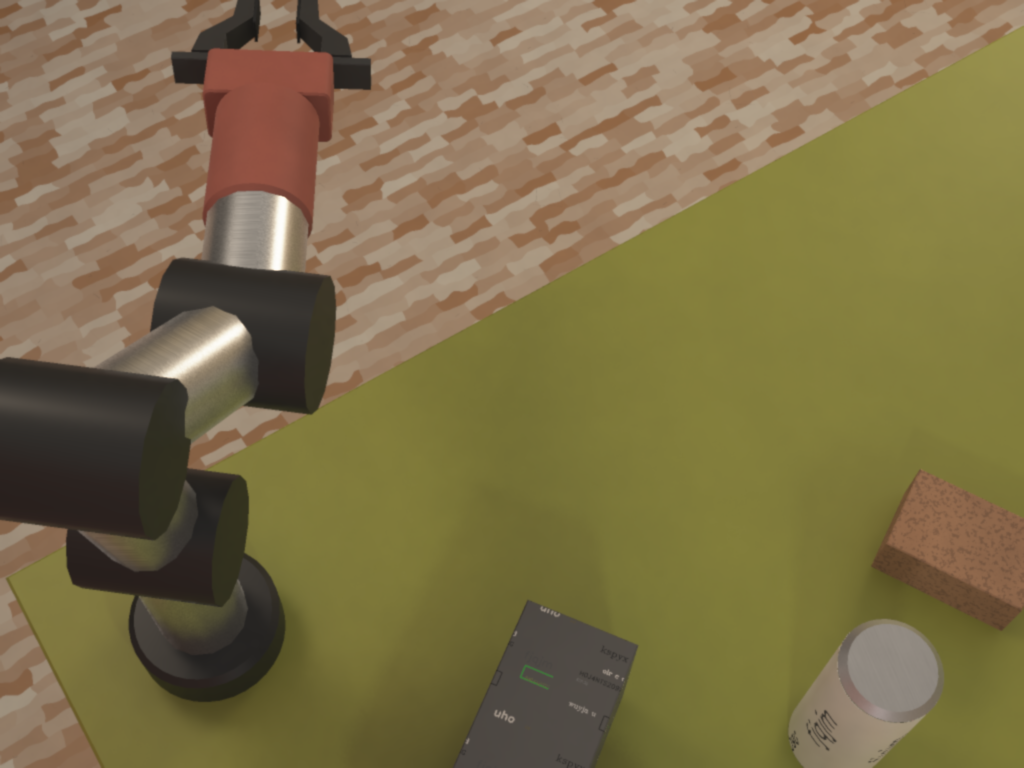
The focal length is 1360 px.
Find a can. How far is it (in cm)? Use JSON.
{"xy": [866, 697], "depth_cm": 66.8}
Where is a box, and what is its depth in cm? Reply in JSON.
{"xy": [957, 550], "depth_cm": 81.1}
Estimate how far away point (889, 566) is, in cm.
83.3
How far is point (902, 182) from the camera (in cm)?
99.5
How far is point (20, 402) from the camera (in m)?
0.53
